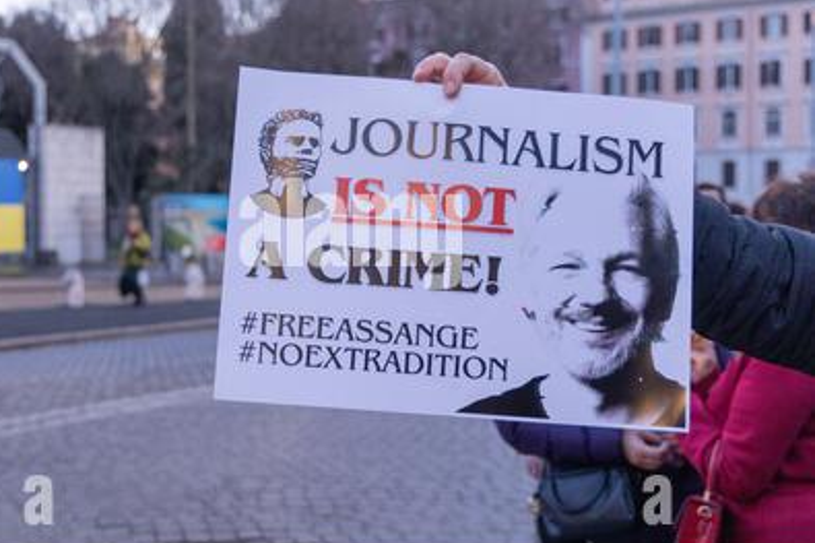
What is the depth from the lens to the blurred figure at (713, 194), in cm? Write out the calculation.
Edges: (696, 185), (727, 199)
Actual size across the line of sight ≈ 9.6 cm
Size in pixels = √((727 − 696)² + (199 − 185)²) = 34 px
Focal length ≈ 1220 px
Depth = focal length × actual size / size in pixels = 1220 × 9.6 / 34 = 344.5 cm
